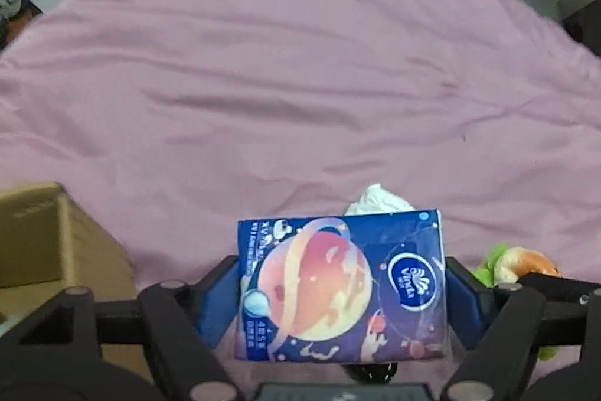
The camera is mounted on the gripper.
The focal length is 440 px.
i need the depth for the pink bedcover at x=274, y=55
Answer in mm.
330 mm.
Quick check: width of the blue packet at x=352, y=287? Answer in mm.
62 mm.
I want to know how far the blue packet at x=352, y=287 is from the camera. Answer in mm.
128 mm.
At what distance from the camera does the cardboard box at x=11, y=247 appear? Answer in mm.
154 mm.
